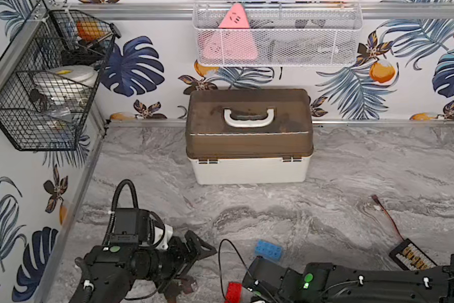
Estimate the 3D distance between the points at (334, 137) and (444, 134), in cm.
35.0
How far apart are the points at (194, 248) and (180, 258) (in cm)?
3.2
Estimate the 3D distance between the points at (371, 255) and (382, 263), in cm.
3.3
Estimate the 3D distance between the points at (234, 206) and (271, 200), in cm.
10.2
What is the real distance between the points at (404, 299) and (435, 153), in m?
0.785
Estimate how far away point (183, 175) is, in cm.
111.1
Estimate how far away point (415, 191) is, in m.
1.080
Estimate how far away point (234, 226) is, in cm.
100.4
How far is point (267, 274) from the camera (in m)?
0.642
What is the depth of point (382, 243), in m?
0.972
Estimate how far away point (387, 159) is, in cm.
115.6
